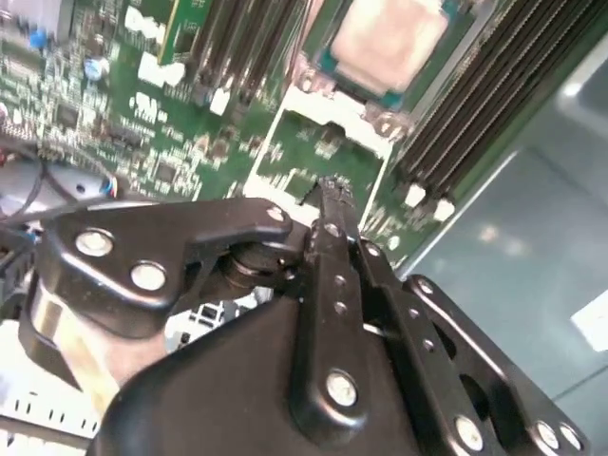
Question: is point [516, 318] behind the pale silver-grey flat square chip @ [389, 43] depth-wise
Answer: yep

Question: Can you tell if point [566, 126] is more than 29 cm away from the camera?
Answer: nope

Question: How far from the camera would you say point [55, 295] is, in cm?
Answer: It's roughly 6.6 cm from the lens.

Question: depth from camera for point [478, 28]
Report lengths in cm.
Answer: Somewhere near 17.4 cm.

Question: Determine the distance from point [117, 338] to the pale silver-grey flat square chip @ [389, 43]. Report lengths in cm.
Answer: Best guess: 16.7 cm.

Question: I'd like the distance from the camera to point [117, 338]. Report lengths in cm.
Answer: Its depth is about 6.6 cm.

